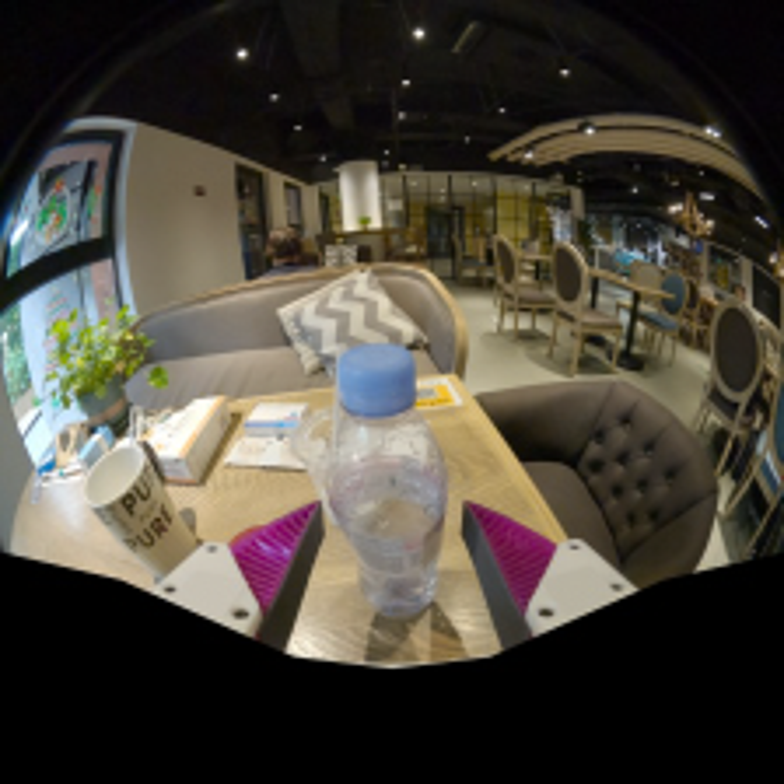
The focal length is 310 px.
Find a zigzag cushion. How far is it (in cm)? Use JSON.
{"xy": [344, 313], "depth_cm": 116.7}
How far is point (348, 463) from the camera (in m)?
0.112
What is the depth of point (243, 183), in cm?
287.7
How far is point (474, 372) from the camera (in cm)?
221.1
